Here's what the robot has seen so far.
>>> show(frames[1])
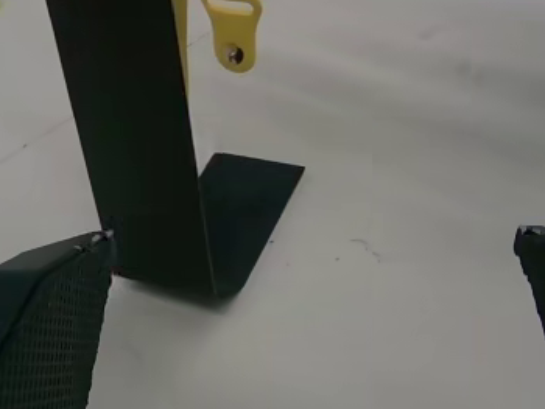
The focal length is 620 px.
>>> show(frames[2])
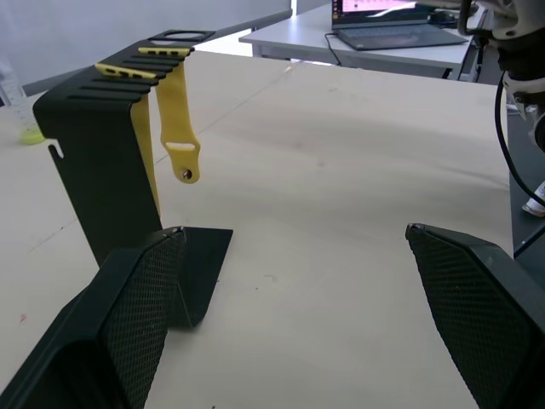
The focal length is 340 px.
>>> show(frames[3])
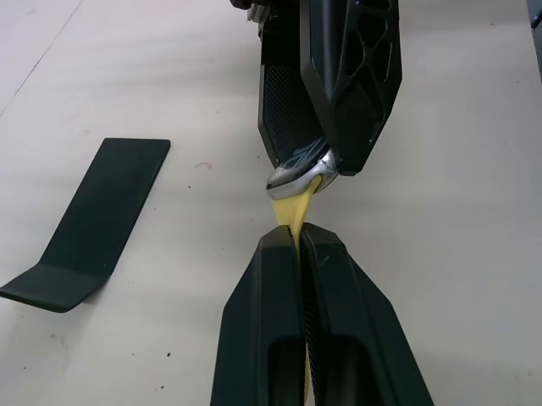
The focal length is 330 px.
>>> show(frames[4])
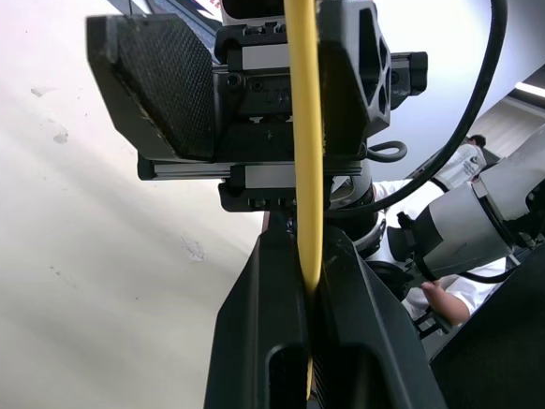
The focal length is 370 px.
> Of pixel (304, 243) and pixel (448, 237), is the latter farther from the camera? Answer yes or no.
yes
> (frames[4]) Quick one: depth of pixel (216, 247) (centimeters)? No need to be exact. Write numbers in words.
thirty-four centimetres
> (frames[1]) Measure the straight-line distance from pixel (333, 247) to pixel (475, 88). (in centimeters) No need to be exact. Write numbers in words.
seventeen centimetres
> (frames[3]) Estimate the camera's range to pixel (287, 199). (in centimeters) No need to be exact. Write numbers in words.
ten centimetres
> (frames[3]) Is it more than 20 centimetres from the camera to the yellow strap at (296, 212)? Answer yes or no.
no
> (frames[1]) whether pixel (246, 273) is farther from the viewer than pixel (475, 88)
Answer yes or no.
no
